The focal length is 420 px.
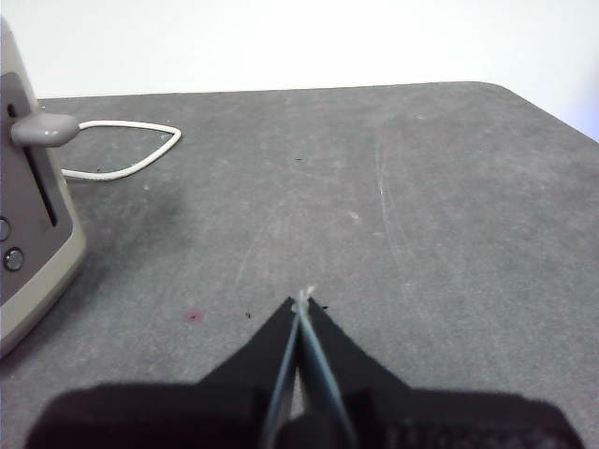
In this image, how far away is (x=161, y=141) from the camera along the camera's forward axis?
53.4cm

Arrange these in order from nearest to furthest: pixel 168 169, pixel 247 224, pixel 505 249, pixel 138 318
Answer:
1. pixel 138 318
2. pixel 505 249
3. pixel 247 224
4. pixel 168 169

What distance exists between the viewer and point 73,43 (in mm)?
652

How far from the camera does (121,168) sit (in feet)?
1.545

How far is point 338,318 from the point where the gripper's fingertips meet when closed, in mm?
157

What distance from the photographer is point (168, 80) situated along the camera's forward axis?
0.693 m

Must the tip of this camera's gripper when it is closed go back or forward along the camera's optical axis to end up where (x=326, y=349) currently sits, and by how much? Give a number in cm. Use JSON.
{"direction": "back", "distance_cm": 3.9}

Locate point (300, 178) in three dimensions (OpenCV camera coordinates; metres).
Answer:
(-0.006, -0.048, 0.452)

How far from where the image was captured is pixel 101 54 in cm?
66.4

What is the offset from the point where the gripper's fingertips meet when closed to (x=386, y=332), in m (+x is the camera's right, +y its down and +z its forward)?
(0.051, 0.045, 0.140)

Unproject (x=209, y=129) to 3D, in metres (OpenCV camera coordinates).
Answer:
(-0.131, -0.126, 0.568)

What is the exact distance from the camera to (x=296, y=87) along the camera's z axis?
715 mm

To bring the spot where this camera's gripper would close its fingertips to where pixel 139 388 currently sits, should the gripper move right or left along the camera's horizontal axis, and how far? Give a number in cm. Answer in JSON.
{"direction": "left", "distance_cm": 2.2}

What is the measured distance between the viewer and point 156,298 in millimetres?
300

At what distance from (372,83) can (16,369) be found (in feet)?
2.100

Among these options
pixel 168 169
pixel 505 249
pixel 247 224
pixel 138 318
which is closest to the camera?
pixel 138 318

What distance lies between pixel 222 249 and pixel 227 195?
88 millimetres

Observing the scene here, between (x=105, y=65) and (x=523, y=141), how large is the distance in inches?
24.56

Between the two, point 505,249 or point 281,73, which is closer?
point 505,249

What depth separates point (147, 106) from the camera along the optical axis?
648mm

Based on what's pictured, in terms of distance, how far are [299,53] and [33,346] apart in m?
0.573

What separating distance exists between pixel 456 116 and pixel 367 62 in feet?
0.620

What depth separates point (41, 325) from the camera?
0.279 meters

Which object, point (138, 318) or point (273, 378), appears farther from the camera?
point (138, 318)

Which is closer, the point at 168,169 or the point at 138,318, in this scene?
the point at 138,318

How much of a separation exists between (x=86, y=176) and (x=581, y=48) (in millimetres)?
784

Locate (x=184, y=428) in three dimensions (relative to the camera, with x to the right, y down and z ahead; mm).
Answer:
(-15, 26, 53)
